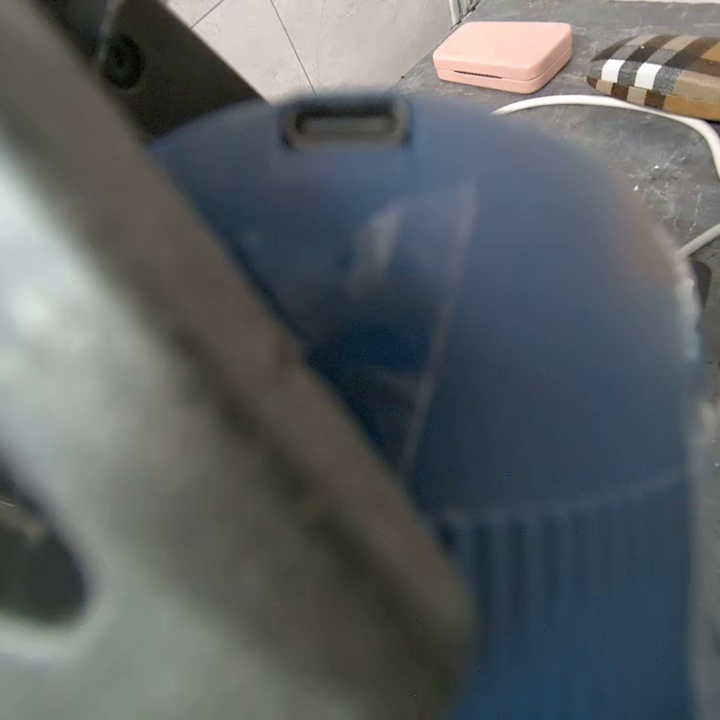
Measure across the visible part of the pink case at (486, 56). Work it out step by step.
Real size: about 16.2 cm
Edge pixels: (432, 56), (569, 58)
Apparent size = sqrt((569 - 432)^2 + (58 - 56)^2) = 137 px
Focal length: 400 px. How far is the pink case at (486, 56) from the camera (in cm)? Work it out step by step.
Depth = focal length * real size / apparent size = 400 * 16.2 / 137 = 47.3 cm
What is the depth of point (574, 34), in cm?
45.7
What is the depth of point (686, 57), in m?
0.314
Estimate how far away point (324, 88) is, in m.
0.600
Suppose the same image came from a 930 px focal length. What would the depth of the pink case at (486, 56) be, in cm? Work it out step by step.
Depth = focal length * real size / apparent size = 930 * 16.2 / 137 = 110.0 cm
